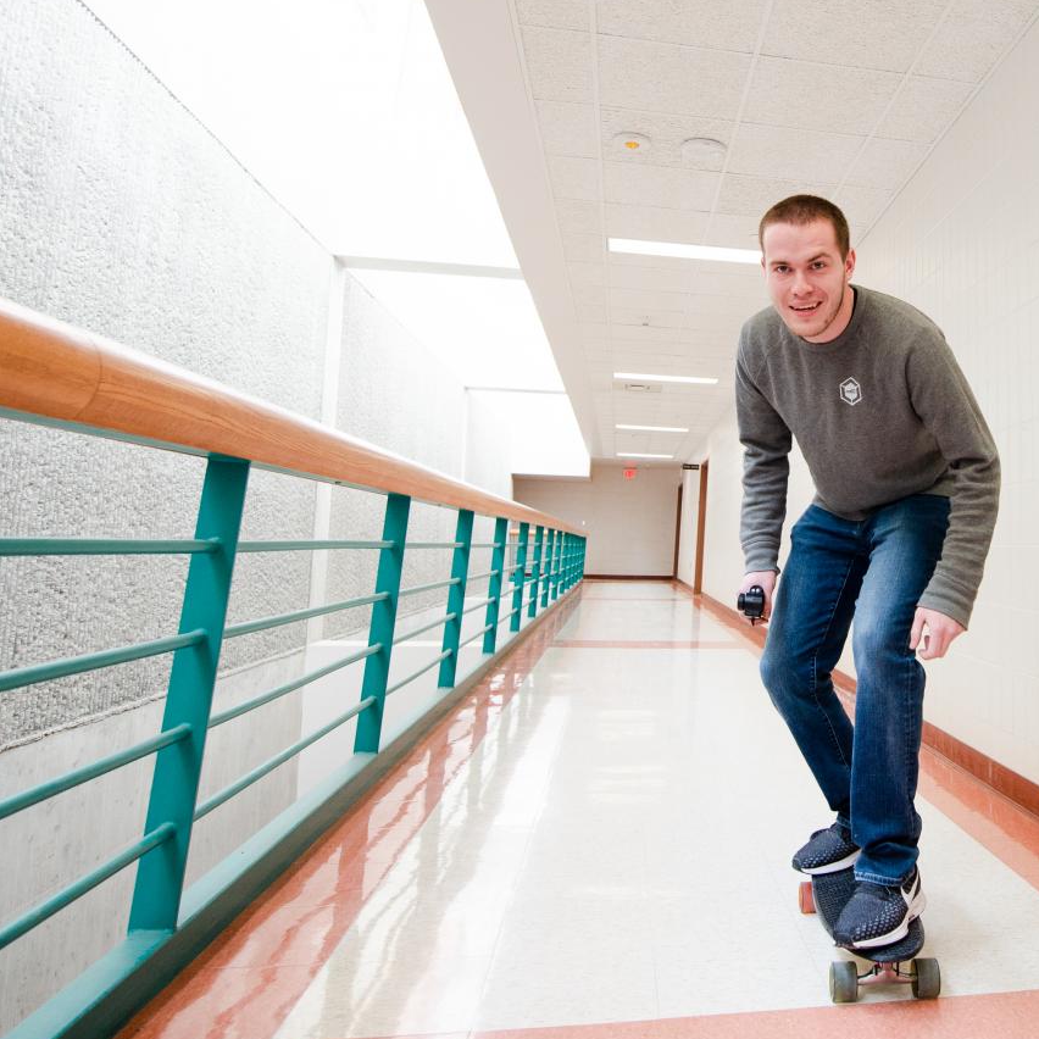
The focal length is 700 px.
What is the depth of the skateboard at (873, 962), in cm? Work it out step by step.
Edge pixels: (799, 884), (939, 995)
Real size: about 26.8 cm
Apparent size = sqrt((939 - 799)^2 + (995 - 884)^2) = 179 px
Distance = focal length * real size / apparent size = 700 * 26.8 / 179 = 104.8 cm
